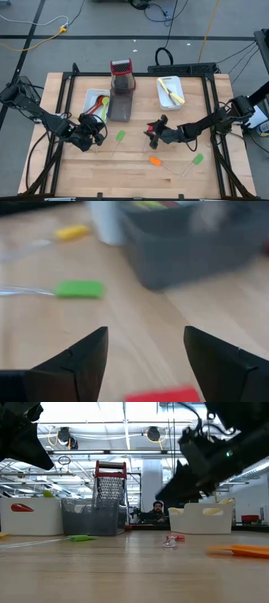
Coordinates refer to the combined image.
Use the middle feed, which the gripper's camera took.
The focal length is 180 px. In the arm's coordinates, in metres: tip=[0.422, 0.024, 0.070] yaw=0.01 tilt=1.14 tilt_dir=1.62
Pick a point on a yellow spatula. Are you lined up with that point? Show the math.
Yellow spatula: at (72, 231)
Where the gripper would land if it went straight down: (146, 382)
Gap right in the image ≈ -0.122 m
Gap up in the image ≈ 0.275 m
Image right, in the arm's axes = (cos(yaw), sin(yaw)) = (cos(0.01), sin(0.01)) = (1.000, 0.010)
Image up, in the arm's axes = (-sin(yaw), cos(yaw)) = (-0.010, 1.000)
Move = gap right × image right + gap up × image up = -0.122 × (1.000, 0.010) + 0.275 × (-0.010, 1.000) = (-0.125, 0.274) m
Target = tip + move = (0.422, 0.024) + (-0.125, 0.274) = (0.297, 0.298) m
Distance to move = √((-0.125)² + 0.274²) = 0.301 m
Lined up (within 0.02 m)? 0.301 ≥ 0.02, so no
